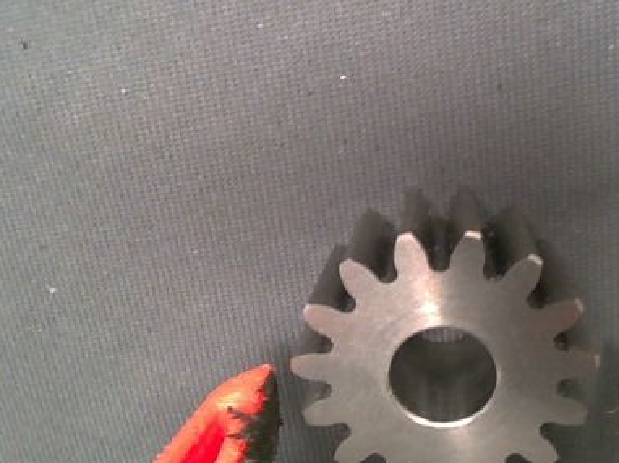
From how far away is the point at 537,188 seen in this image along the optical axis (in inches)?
3.88

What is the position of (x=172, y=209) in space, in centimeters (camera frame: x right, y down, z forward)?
(-2.3, -0.4, 11.1)

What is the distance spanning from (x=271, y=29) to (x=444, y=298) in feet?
0.162

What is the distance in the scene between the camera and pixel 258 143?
0.343 feet

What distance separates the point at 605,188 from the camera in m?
0.096

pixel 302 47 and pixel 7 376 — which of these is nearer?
pixel 302 47

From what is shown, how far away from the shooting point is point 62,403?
4.99 inches

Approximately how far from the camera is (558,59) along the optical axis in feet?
0.302

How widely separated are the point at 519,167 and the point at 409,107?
0.020 metres

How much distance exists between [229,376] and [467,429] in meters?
0.048

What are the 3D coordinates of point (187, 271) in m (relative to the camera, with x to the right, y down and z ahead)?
(-0.021, 0.007, 0.114)

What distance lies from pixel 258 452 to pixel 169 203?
48 mm

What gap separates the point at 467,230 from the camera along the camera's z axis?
3.23 inches

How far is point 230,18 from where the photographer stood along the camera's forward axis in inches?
3.92

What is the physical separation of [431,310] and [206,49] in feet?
0.177

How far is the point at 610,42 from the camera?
9.0cm

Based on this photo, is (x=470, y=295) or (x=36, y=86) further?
(x=36, y=86)

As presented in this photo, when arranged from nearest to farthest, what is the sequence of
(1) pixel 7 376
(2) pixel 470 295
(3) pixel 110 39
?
(2) pixel 470 295 < (3) pixel 110 39 < (1) pixel 7 376

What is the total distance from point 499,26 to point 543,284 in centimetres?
4.0

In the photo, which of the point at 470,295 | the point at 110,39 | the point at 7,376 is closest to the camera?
the point at 470,295

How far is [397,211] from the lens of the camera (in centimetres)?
10.4

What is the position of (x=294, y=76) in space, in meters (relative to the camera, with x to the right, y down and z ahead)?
(-0.002, -0.024, 0.100)

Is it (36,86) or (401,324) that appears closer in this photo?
(401,324)
